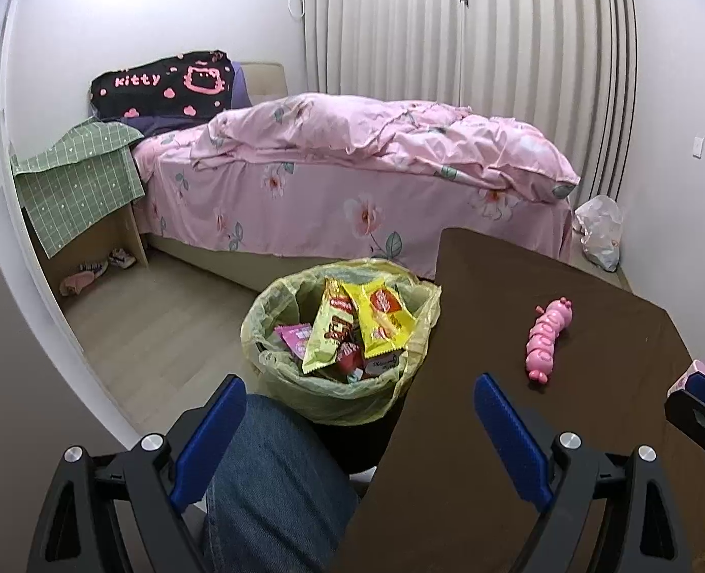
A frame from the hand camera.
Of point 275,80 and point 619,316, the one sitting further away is point 275,80.
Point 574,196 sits 1815 mm from the camera.
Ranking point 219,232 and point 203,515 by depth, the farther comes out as point 219,232.
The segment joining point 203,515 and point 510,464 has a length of 234 mm.
